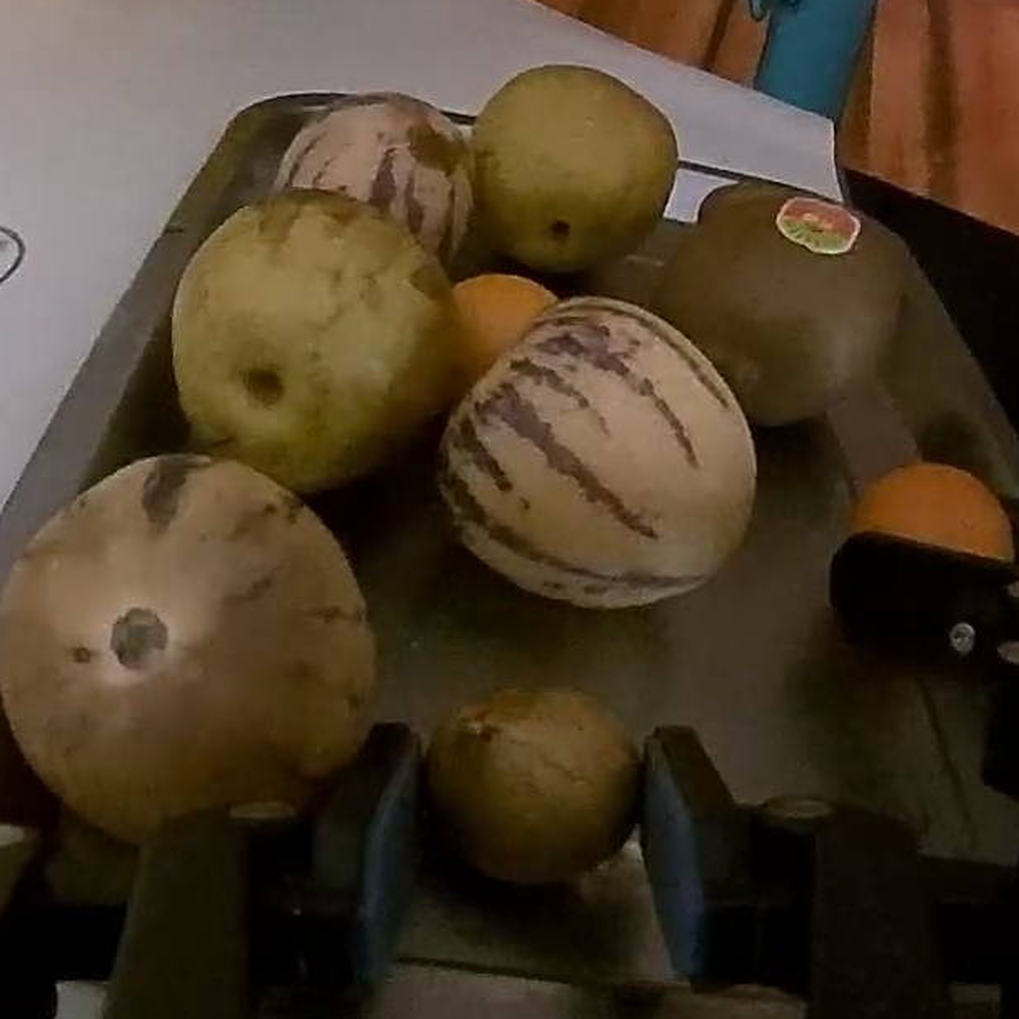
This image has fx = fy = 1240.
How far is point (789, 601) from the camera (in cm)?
23.6
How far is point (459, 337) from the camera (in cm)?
21.9
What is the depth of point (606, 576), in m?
0.20
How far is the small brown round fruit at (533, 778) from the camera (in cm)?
16.2
